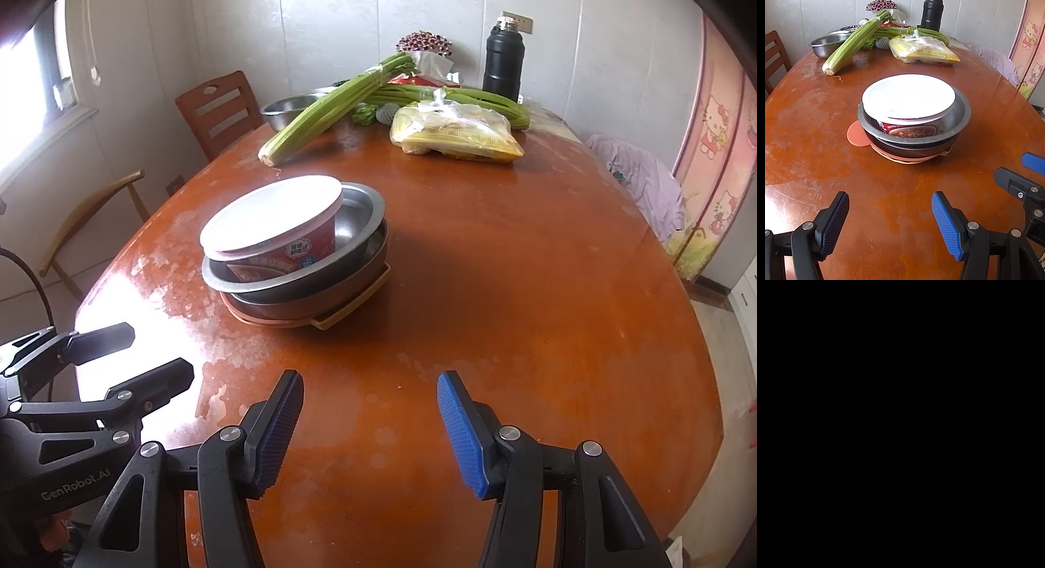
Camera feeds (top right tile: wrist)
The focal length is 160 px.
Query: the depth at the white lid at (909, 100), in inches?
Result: Looks like 7.0 inches.
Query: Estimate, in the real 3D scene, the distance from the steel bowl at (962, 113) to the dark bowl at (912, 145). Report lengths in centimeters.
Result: ~8.0 centimeters
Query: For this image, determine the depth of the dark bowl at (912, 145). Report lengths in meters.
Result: 0.157 meters from the camera.
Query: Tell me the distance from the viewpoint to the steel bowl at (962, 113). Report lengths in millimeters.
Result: Close to 184 millimeters.
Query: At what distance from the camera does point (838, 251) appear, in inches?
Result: Maybe 5.1 inches.
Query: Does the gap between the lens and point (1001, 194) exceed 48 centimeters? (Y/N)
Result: N
